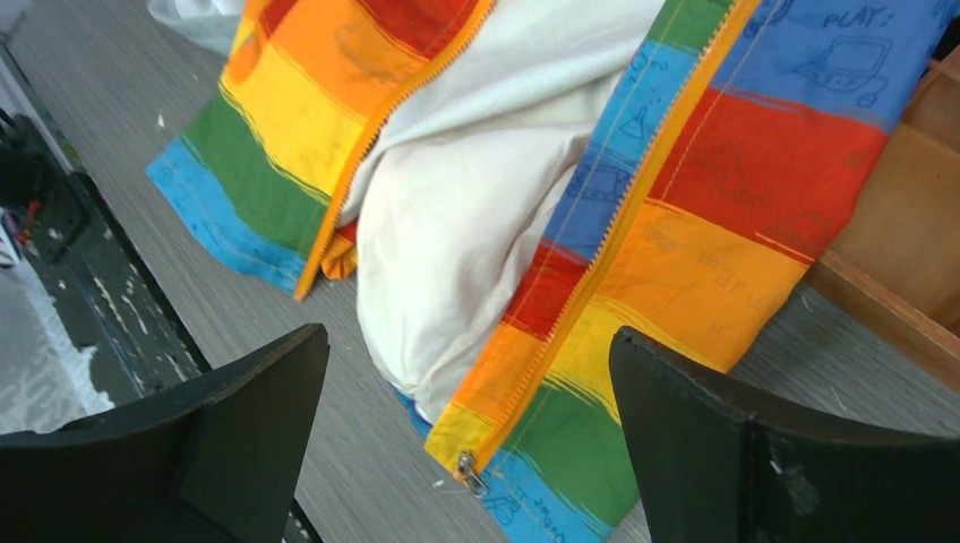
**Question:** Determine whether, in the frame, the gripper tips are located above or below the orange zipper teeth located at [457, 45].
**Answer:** Below

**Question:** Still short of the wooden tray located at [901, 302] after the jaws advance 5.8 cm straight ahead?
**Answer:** No

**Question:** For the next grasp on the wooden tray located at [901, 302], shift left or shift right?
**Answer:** right

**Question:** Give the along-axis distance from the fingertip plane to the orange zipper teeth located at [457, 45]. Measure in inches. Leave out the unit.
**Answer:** 8.7

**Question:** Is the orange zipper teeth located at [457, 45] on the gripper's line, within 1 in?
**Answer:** Yes

